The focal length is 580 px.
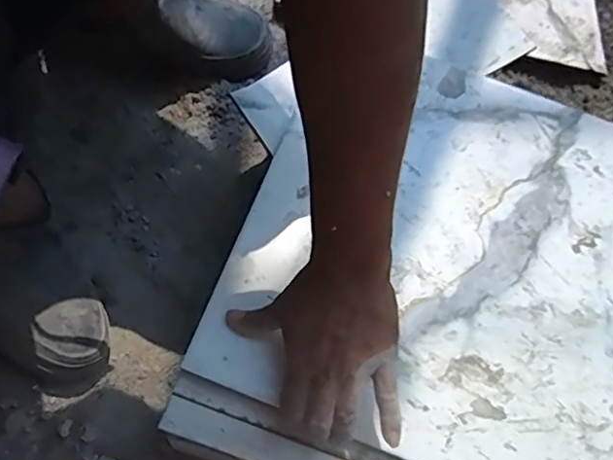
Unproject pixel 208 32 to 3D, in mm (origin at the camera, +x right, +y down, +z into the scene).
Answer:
(-115, -218, 683)

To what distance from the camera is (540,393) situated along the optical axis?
0.51 meters

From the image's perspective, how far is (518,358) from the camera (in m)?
0.52

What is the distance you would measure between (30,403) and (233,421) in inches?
8.34

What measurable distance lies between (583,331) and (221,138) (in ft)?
1.42

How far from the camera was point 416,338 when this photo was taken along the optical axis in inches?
20.02

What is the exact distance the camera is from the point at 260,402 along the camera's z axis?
472mm

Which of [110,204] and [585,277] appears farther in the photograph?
[110,204]

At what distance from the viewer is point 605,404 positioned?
51.1cm

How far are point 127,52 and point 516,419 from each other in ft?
1.88

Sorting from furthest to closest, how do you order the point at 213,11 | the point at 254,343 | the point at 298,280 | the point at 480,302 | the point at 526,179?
the point at 213,11 → the point at 526,179 → the point at 480,302 → the point at 254,343 → the point at 298,280

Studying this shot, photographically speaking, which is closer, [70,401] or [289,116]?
[70,401]

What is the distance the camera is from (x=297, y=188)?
55.3 centimetres

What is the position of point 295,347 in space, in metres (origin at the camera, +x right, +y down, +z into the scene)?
(-0.009, 0.091, 0.433)

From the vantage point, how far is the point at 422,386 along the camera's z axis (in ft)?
1.61

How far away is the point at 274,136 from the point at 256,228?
10.8 centimetres

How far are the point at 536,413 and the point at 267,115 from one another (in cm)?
37.4

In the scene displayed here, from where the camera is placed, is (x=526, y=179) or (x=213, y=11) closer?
(x=526, y=179)

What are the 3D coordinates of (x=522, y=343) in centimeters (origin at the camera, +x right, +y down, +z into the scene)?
(18.7, 10.3, 52.3)

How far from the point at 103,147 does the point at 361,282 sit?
0.40m

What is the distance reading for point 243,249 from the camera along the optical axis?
1.708 ft

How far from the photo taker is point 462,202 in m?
0.58

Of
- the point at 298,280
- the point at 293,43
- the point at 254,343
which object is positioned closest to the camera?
the point at 293,43
